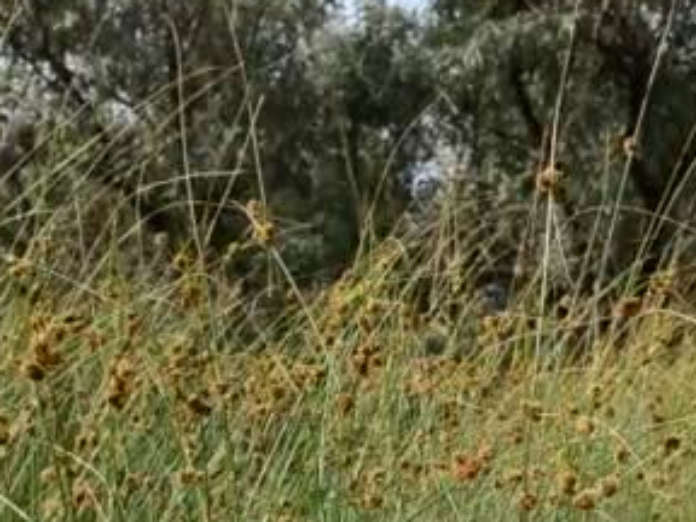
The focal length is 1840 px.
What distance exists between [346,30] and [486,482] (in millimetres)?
8807

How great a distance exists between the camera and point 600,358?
2.90m

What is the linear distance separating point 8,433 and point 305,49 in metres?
9.46

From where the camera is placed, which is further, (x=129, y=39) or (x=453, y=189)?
(x=129, y=39)

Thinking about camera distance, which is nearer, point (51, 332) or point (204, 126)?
point (51, 332)

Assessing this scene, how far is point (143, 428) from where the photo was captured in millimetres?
2778

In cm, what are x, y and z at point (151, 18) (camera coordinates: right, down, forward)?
(-114, -141, 1076)

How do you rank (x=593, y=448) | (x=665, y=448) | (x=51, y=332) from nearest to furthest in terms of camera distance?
(x=51, y=332) → (x=665, y=448) → (x=593, y=448)

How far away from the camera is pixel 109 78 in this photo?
10626 millimetres

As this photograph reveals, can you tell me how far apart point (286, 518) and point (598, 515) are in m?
0.53

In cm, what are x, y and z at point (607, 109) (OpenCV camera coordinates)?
(156, -90, 1100)

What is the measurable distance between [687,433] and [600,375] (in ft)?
0.99

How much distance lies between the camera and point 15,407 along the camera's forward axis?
8.82ft

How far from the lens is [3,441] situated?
5.72ft

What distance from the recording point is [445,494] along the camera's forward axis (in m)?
2.43

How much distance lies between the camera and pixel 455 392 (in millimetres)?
3117

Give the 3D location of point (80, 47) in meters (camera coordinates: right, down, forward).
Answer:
(-1.57, -1.26, 10.90)

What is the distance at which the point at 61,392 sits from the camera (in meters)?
2.70

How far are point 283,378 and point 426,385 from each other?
14.4 inches

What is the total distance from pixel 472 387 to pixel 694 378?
1.52m

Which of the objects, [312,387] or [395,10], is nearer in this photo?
[312,387]

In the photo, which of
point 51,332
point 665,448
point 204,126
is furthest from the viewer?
point 204,126

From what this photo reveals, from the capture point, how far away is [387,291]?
380cm
